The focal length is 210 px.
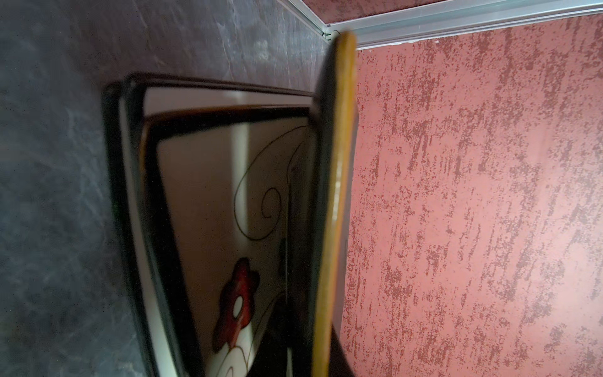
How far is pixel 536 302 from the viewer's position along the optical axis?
0.34m

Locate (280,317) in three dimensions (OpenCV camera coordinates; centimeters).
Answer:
(-0.7, 4.6, 8.0)

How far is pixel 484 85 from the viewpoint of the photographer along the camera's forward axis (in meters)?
0.31

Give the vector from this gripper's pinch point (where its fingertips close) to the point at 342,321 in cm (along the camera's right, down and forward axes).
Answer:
(11.0, 26.3, 43.5)

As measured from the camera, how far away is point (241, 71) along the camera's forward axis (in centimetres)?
13.7

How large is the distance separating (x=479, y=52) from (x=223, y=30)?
1.194 feet

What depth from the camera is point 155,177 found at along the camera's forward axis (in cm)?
5.6

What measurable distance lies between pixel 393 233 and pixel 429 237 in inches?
2.42

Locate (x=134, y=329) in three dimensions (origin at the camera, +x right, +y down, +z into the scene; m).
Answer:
(-0.076, 0.061, 0.097)

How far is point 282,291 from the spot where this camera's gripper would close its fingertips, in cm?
5.6

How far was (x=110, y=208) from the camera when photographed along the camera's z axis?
3.30 inches

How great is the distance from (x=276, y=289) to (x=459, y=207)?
0.36 metres

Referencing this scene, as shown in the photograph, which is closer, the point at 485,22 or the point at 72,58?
the point at 72,58

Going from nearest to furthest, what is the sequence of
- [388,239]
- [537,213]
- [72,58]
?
[72,58], [537,213], [388,239]

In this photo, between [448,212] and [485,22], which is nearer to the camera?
[485,22]

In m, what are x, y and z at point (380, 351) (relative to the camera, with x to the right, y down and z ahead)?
(0.190, 0.361, 0.498)

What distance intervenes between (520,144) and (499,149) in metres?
0.02

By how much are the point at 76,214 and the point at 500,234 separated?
48.3cm

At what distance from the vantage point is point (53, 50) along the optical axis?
0.217 feet

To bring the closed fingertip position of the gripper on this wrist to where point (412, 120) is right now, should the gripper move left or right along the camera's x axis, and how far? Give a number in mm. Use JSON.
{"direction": "right", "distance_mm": 192}

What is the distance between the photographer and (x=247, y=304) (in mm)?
112

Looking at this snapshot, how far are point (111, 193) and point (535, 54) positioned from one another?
462 millimetres

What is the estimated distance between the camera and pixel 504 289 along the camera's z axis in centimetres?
35.2

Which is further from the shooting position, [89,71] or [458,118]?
[458,118]

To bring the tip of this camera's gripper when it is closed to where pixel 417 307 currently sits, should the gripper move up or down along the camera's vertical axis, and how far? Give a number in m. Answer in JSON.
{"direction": "down", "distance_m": 0.177}

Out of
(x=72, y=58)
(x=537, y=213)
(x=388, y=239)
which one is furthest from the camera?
(x=388, y=239)

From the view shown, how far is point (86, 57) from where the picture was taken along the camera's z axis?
0.239 feet
